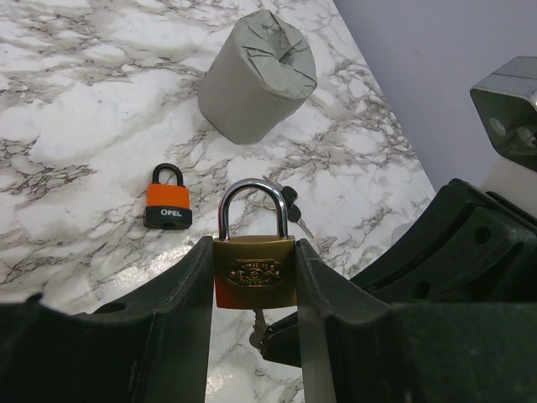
whats closer to the camera the orange padlock near column 166, row 211 or the key near column 256, row 339
Answer: the key
Quick check: the orange padlock near column 166, row 211 wider than 3 cm?
Answer: yes
how long the grey roll near column 260, row 79 is?
Answer: 14.5 cm
I'm curious how long the brass padlock near column 254, row 264 is.
Answer: 5.7 cm
Could you tell me the width of the grey roll near column 260, row 79?
Answer: 10.2 cm
Ignore everything else; how wide is the brass padlock near column 254, row 264?
Answer: 3.4 cm
Range to the grey roll near column 260, row 79?
Answer: 32.5 cm
